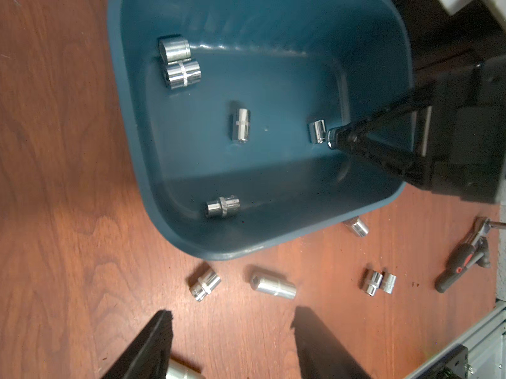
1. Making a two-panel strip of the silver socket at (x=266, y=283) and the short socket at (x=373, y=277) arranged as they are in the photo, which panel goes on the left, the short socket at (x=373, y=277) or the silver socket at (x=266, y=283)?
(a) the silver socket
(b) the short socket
(a)
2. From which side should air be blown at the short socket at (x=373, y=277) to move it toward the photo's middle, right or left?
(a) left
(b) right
(b)
